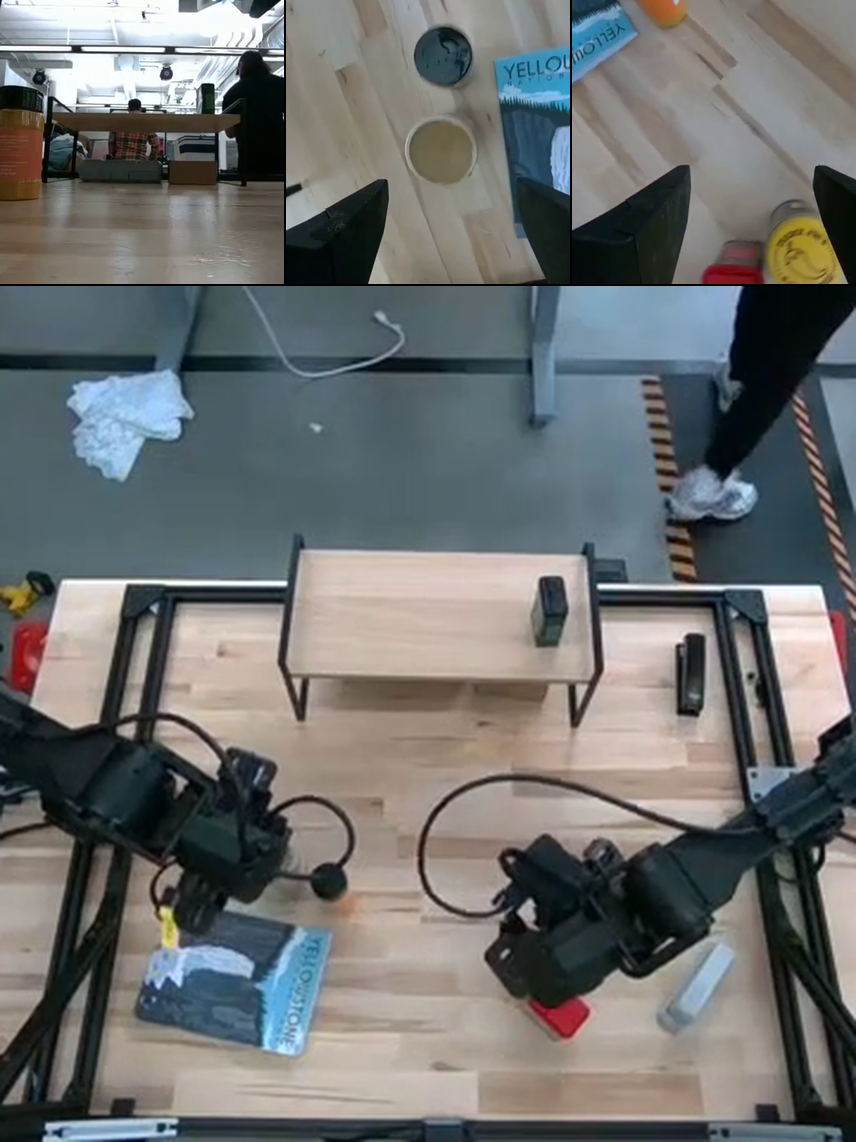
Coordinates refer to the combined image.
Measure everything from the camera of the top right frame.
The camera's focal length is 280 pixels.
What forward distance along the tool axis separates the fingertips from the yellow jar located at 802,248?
Approximately 4.1 cm.
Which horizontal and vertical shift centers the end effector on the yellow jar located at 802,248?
3.6 cm to the right, 7.5 cm down.
